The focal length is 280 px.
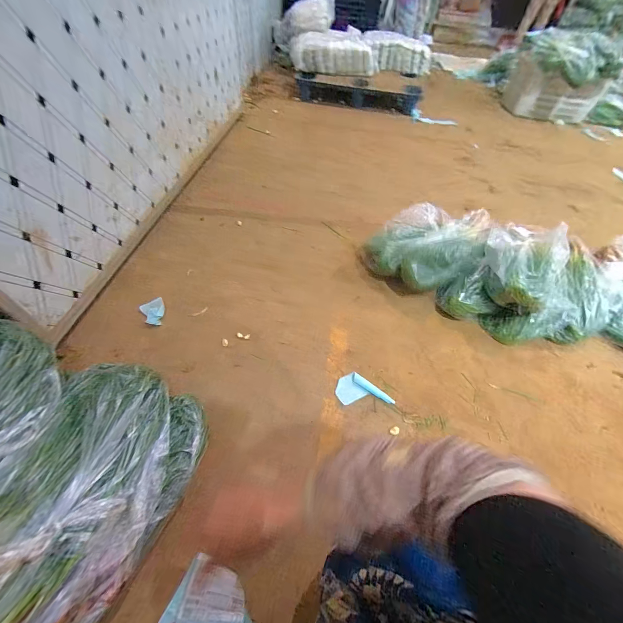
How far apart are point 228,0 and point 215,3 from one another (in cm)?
23.1

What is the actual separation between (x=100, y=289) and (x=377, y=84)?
94.47 inches

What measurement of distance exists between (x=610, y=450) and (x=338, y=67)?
8.796 ft

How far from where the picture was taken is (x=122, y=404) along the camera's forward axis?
55.6 centimetres

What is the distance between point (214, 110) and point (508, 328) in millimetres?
1621

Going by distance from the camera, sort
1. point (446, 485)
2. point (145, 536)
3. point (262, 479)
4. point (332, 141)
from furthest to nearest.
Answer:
1. point (332, 141)
2. point (262, 479)
3. point (145, 536)
4. point (446, 485)

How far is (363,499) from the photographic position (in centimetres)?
25.9

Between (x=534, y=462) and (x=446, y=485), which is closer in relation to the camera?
(x=446, y=485)

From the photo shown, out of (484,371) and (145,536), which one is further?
(484,371)

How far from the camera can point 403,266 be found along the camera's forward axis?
95.1cm

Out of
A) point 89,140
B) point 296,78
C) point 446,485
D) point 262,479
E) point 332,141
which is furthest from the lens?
point 296,78

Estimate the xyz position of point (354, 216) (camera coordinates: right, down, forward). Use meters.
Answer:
(0.204, -0.449, 1.347)

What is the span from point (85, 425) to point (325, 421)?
50.4 centimetres

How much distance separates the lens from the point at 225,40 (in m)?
1.430

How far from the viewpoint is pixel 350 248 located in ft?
3.736

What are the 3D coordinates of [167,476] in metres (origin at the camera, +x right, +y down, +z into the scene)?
(-0.288, 0.330, 0.569)

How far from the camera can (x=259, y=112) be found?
196.3cm

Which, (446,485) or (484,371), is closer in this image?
(446,485)

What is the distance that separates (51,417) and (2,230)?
1.339 ft

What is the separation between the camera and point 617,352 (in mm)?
909

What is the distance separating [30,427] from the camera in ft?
1.737

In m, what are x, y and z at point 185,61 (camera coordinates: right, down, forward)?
(-0.495, -0.982, 1.117)

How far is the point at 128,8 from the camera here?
804 millimetres
